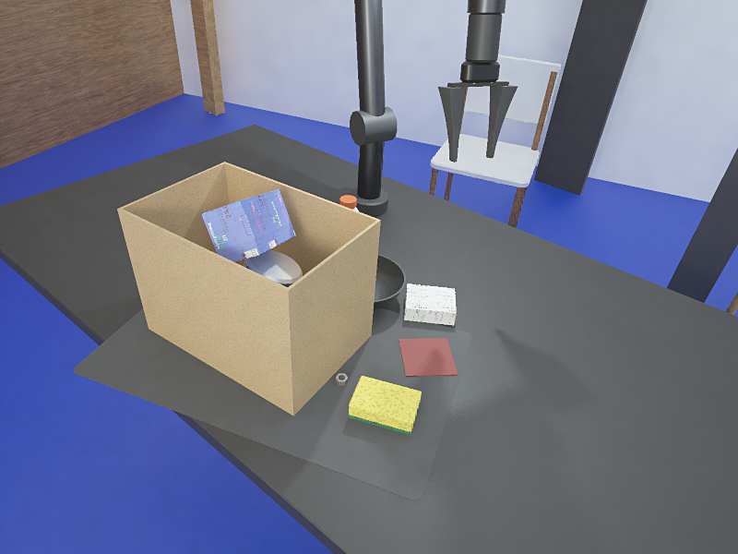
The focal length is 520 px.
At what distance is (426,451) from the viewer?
68.1 centimetres

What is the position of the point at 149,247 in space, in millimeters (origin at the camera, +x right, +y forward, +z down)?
(-300, 707, -40)

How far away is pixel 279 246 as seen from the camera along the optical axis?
34.10 inches

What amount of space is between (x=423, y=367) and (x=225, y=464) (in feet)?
3.296

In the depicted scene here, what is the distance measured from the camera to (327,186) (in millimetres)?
1277

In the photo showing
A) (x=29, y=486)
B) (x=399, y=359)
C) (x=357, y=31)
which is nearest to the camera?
(x=399, y=359)

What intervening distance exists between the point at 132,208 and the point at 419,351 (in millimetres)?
475

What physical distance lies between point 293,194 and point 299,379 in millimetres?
281

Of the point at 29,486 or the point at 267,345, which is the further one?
the point at 29,486

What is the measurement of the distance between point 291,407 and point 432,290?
33.9 centimetres

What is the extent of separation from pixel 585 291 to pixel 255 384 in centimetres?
64.1

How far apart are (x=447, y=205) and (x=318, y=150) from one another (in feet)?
1.416

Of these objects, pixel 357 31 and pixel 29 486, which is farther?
pixel 29 486

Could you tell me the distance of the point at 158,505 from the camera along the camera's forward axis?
4.718 ft

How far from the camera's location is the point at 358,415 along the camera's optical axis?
2.322 feet

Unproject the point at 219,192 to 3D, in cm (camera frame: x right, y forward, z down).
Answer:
(-24.7, 85.2, -13.9)

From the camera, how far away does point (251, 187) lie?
0.832 metres

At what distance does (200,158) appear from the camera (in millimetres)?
1362

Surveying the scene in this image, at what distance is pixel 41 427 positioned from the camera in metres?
1.618

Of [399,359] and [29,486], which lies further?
[29,486]

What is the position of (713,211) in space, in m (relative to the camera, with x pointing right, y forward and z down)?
(0.874, 1.311, -0.165)

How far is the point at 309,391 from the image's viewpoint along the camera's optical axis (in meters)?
0.729

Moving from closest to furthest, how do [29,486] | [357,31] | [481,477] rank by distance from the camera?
1. [481,477]
2. [357,31]
3. [29,486]
